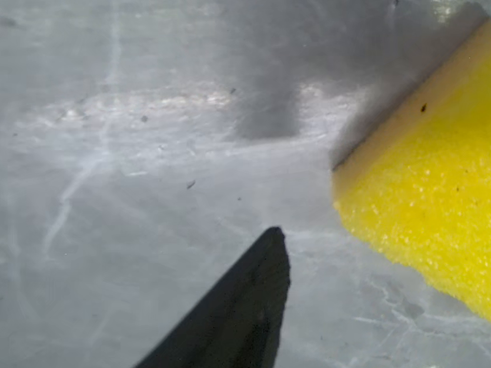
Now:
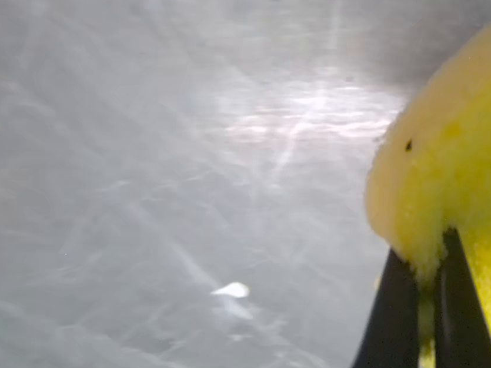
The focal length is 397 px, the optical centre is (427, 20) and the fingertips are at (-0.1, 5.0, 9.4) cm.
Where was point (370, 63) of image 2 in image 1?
[172, 97]
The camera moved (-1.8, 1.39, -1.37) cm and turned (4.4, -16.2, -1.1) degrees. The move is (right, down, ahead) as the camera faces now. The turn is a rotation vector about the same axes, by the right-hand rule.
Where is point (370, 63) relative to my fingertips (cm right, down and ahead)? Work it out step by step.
Match in image 1: (172, 97)
Lens distortion: small
Corrected for the turn = (172, 97) rotated by (-4.4, 16.2, 1.1) degrees = (305, 114)
Shift in x = 305 - 370 = -65 px
Pixels from centre = 305 - 427 = -122 px
Depth = (focal length * move right - pixels from centre * move ahead) / shift = (397 * (-1.8) - (-122) * (-1.37)) / (-65) = (-714.6 - 167.14) / (-65) = -881.74 / (-65) = 13.6 cm
Right of the camera = (x - centre x) * depth / focal length = (370 - 427) * 13.6 / 397 = -2.0 cm
Down from the camera = (y - centre y) * depth / focal length = (63 - 20) * 13.6 / 397 = 1.5 cm
Offset = (right, down, depth) - fingertips = (-2.0, 1.5, 13.6) - (-0.1, 5.0, 9.4) = (-1.9, -3.5, 4.2) cm
Between the fingers? no
